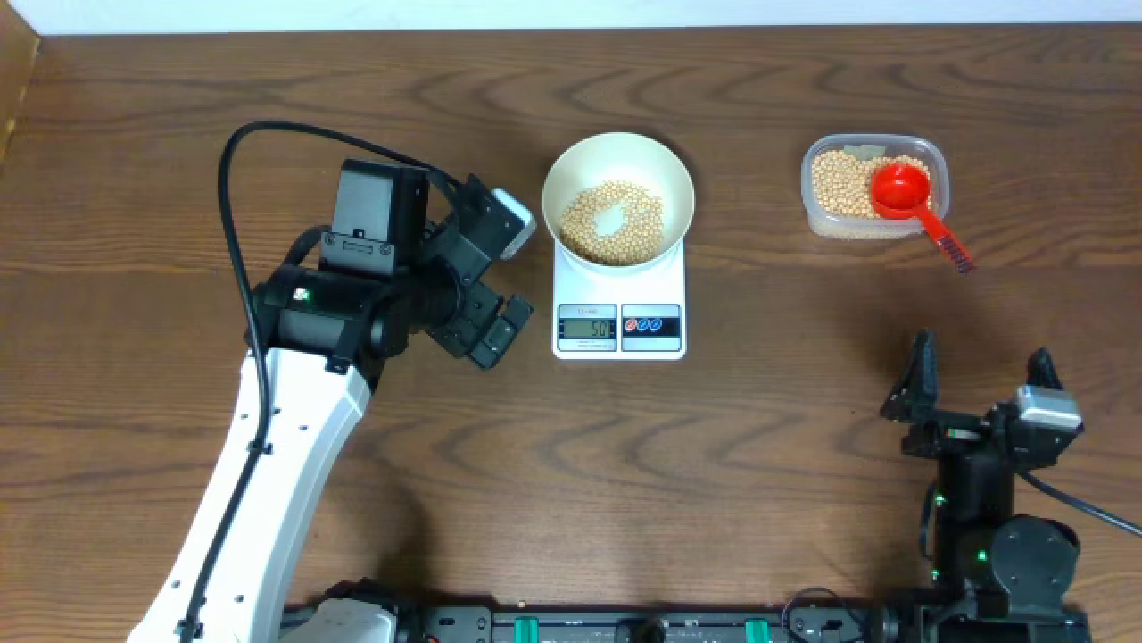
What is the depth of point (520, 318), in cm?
65.9
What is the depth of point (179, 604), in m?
0.41
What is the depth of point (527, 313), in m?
0.66
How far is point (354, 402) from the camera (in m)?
0.48
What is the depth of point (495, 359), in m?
0.67
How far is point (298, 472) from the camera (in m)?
0.44
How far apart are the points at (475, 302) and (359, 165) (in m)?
0.16
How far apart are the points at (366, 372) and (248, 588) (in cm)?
13.8
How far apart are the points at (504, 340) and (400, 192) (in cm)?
16.7
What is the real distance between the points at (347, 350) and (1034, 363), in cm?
56.7
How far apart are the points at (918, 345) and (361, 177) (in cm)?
47.4
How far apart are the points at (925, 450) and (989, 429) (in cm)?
5.5
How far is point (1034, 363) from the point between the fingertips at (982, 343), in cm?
4.7
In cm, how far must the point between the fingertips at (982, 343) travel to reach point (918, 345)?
5.4
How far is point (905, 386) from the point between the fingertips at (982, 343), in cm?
7.4
